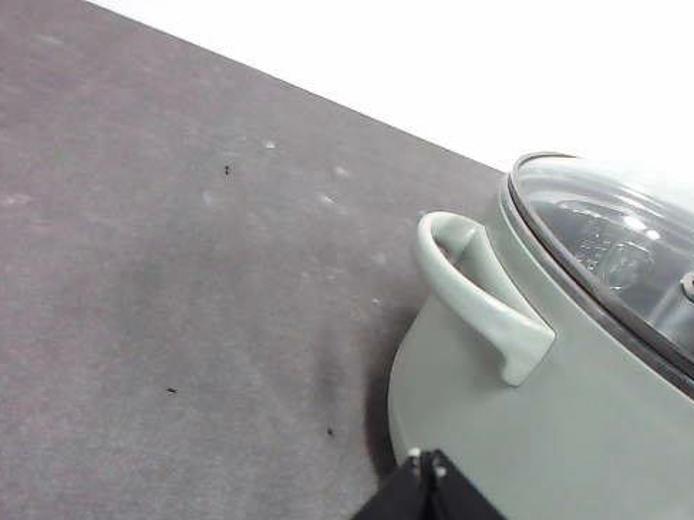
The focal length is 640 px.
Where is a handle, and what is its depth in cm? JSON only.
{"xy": [494, 309], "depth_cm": 21.8}
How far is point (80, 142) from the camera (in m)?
0.418
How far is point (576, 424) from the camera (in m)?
0.216
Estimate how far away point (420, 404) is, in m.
0.276
